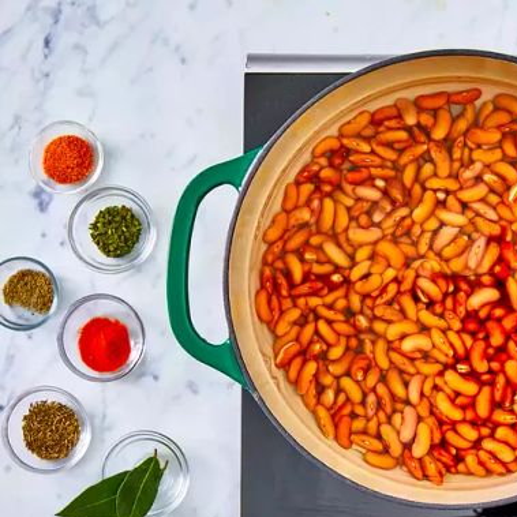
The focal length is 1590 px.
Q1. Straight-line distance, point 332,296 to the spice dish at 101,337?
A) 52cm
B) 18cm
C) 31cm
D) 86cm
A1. B) 18cm

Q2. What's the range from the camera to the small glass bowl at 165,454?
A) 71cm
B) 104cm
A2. B) 104cm

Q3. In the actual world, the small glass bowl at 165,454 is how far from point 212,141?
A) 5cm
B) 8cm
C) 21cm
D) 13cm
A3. C) 21cm

